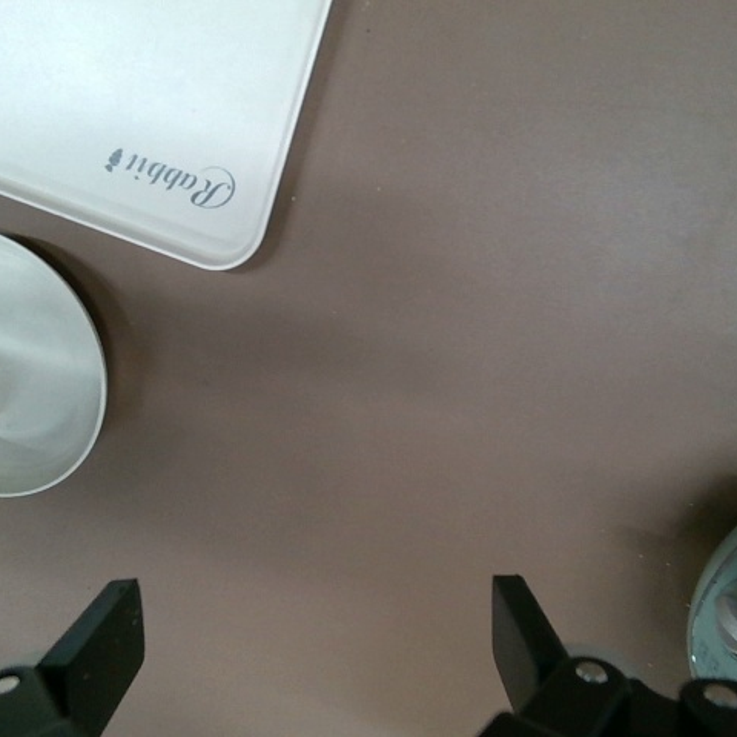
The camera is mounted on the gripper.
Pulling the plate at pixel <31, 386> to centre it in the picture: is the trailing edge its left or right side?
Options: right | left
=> left
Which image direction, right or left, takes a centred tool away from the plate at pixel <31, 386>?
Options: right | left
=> right
